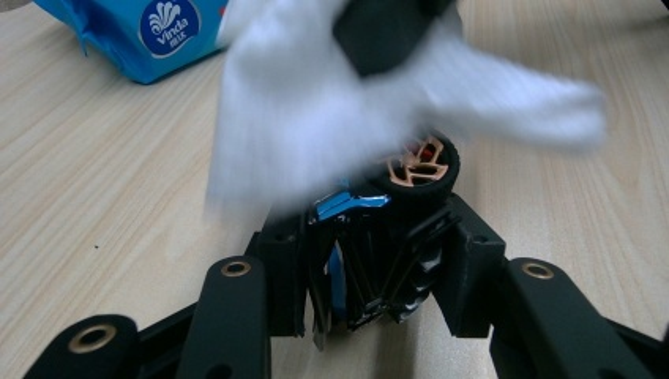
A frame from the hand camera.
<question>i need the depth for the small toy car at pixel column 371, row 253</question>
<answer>0.080 metres</answer>
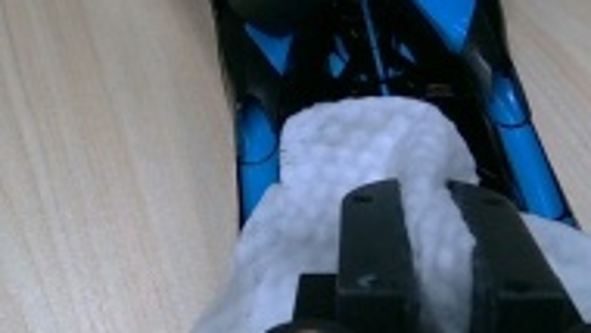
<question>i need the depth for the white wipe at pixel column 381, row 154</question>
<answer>0.095 metres</answer>
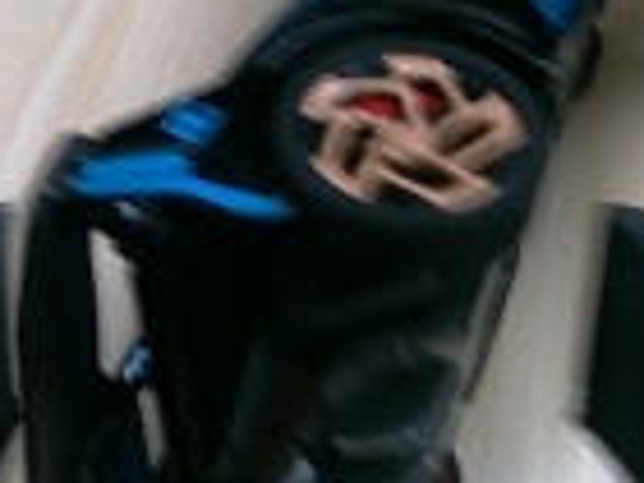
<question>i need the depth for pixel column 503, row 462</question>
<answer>0.139 metres</answer>
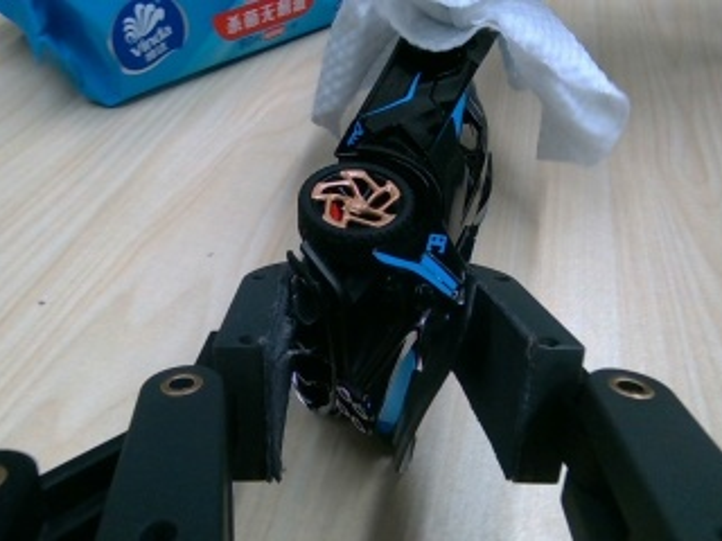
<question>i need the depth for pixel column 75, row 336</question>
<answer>0.143 metres</answer>
